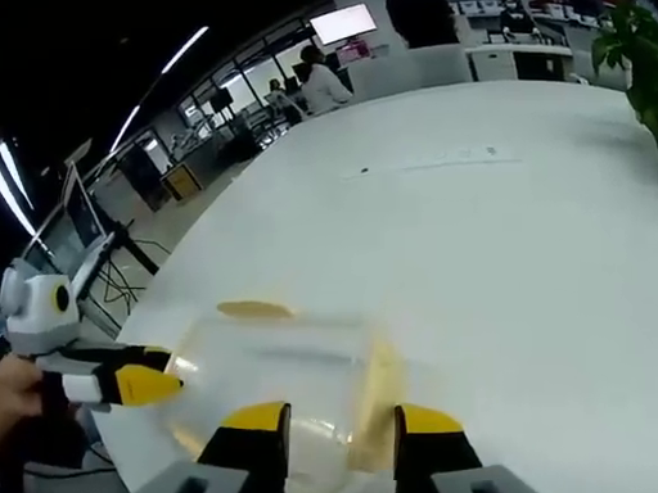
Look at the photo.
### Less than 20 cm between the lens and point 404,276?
No

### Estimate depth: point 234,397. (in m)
0.215 m

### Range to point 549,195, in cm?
22.9 cm

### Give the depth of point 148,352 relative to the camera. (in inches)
7.7 in

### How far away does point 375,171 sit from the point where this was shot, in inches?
16.7 in

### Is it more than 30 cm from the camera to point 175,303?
Yes

